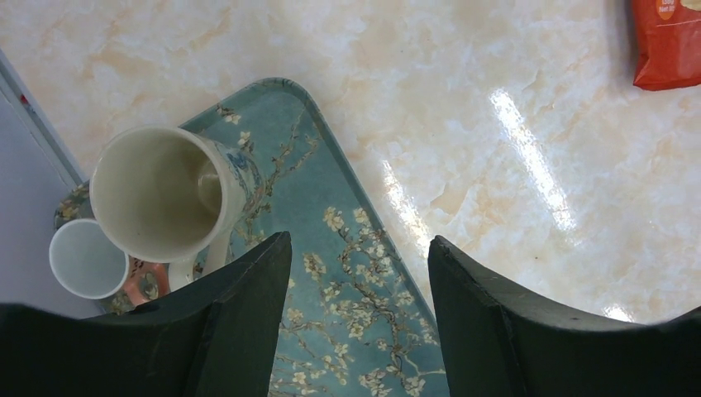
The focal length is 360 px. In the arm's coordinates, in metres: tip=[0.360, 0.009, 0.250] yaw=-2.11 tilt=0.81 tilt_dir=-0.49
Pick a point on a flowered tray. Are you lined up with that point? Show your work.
Flowered tray: at (359, 349)
Spot straight below the gripper: (365, 205)
Error right in the picture ≈ -0.005 m
Error up in the picture ≈ -0.161 m
Picture right, in the arm's axes = (cos(yaw), sin(yaw)) = (cos(-2.11), sin(-2.11)) = (-0.513, -0.858)
Picture up, in the arm's axes = (-sin(yaw), cos(yaw)) = (0.858, -0.513)
Move = error right × picture right + error up × picture up = -0.005 × (-0.513, -0.858) + (-0.161) × (0.858, -0.513) = (-0.136, 0.087) m
Goal = tip + move = (0.360, 0.009) + (-0.136, 0.087) = (0.224, 0.096) m
Distance to move = √((-0.136)² + 0.087²) = 0.161 m
Lined up (within 0.02 m)? 0.161 ≥ 0.02, so no
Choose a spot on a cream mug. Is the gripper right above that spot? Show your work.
Cream mug: at (176, 185)
Spot straight below the gripper: (365, 205)
Error right in the picture ≈ -0.174 m
Error up in the picture ≈ 0.020 m
Picture right, in the arm's axes = (cos(yaw), sin(yaw)) = (cos(-2.11), sin(-2.11)) = (-0.513, -0.858)
Picture up, in the arm's axes = (-sin(yaw), cos(yaw)) = (0.858, -0.513)
Move = error right × picture right + error up × picture up = -0.174 × (-0.513, -0.858) + 0.020 × (0.858, -0.513) = (0.106, 0.139) m
Goal = tip + move = (0.360, 0.009) + (0.106, 0.139) = (0.466, 0.148) m
Distance to move = √(0.106² + 0.139²) = 0.175 m
Lined up (within 0.02 m)? 0.175 ≥ 0.02, so no
